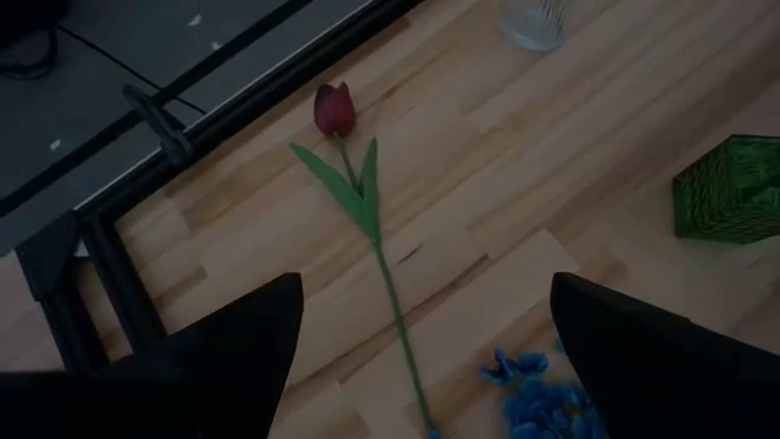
How far are the pincers' tips from the green stem at column 374, row 244?
0.224 metres

How far does the red tulip sit from the gripper fingertips?
0.272 metres

